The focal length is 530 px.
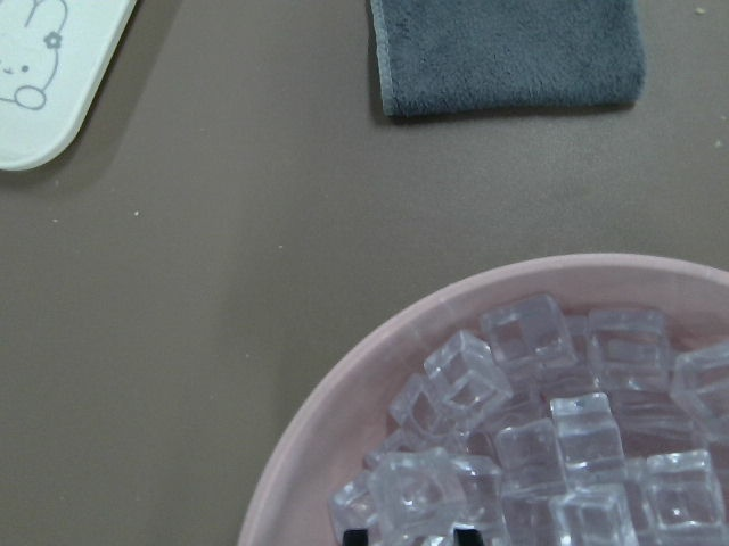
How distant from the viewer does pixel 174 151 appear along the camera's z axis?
0.27 m

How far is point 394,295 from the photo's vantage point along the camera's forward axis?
0.24 meters

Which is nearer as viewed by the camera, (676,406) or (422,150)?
(676,406)

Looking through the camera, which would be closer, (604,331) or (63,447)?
(604,331)

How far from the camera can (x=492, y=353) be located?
0.17 metres

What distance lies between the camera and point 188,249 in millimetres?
257

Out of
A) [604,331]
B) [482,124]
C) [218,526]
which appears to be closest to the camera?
[604,331]

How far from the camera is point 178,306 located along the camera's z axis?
0.25 meters

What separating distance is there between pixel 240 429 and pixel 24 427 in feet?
0.34

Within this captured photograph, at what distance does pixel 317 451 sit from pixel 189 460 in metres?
0.11

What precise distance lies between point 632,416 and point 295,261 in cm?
15.4

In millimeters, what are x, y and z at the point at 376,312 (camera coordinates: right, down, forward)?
(5, 19, 245)

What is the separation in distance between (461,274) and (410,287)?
0.02 m

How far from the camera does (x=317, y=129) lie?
0.26 meters

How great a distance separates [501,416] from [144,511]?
0.554ft

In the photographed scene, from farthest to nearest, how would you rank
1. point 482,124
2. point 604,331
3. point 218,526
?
point 482,124, point 218,526, point 604,331

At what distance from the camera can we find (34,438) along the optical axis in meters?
0.25

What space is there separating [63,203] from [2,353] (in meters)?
0.08

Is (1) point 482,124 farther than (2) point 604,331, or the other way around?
(1) point 482,124

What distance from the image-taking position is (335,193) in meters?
0.26

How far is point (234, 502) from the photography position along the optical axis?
236 mm

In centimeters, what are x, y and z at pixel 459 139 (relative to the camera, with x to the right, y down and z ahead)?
(4.5, -6.4, 25.5)

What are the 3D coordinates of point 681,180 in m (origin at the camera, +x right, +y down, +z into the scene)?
(0.146, -0.042, 0.243)
